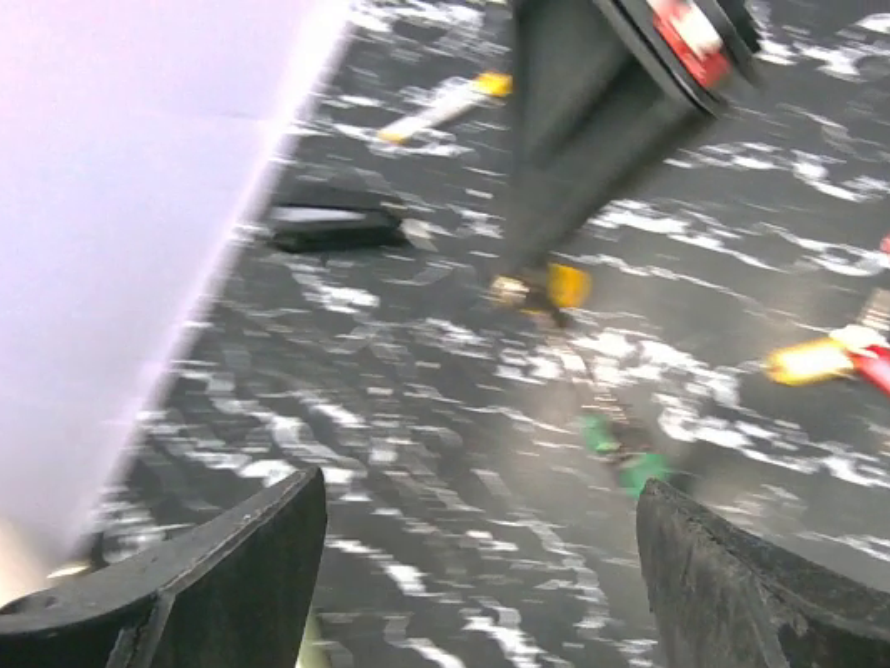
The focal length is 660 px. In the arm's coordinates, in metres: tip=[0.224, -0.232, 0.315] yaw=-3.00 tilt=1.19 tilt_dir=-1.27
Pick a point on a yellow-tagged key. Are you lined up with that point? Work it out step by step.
Yellow-tagged key: at (817, 359)
Where the gripper would land if lowered straight down: (661, 558)
Gap right in the picture ≈ 0.106 m
Gap up in the picture ≈ 0.118 m
Picture right, in the arm's axes = (cos(yaw), sin(yaw)) = (cos(-3.00), sin(-3.00)) = (-0.990, -0.141)
Picture up, in the arm's axes = (-sin(yaw), cos(yaw)) = (0.141, -0.990)
Move = gap right × picture right + gap up × picture up = 0.106 × (-0.990, -0.141) + 0.118 × (0.141, -0.990) = (-0.088, -0.132) m
Goal = tip + move = (0.224, -0.232) + (-0.088, -0.132) = (0.136, -0.364) m
Distance to move = √((-0.088)² + (-0.132)²) = 0.159 m
Lined up (within 0.02 m)? 0.159 ≥ 0.02, so no
